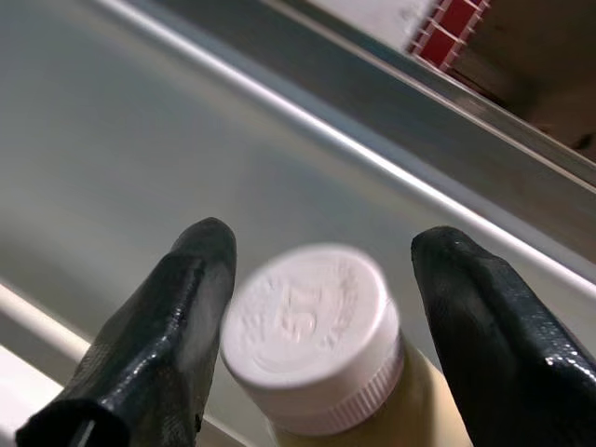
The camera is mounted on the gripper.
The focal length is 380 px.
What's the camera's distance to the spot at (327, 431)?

2.9 inches

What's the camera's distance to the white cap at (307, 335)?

3.0 inches

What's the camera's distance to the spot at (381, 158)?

5.6 inches

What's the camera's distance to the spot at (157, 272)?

2.8 inches

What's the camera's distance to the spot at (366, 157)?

5.6 inches

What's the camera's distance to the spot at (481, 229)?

5.6 inches

